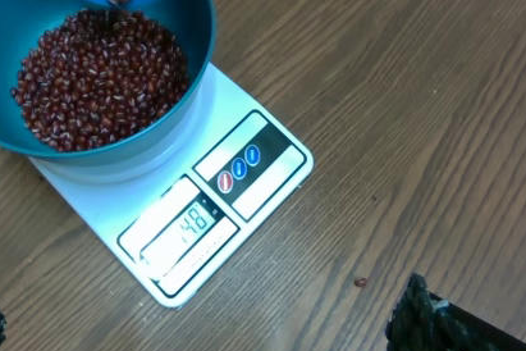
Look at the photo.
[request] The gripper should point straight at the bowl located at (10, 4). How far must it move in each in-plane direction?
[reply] The in-plane displacement between the gripper axis and the bowl located at (10, 4) amounts to 13.7 centimeters left and 4.2 centimeters up.
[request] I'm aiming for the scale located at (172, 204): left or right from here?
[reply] Measured against the claw, the scale located at (172, 204) lies left.
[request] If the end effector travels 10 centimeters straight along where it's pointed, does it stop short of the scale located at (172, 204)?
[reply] yes
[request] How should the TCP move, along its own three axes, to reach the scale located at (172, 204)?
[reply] The hand-frame displacement from the fingertips to the scale located at (172, 204) is 2.2 centimeters left, 8.4 centimeters down and 17.9 centimeters forward.
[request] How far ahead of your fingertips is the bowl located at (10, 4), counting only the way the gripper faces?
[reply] In the gripper's forward direction, the gap from the tips to the bowl located at (10, 4) measures 23.9 centimeters.
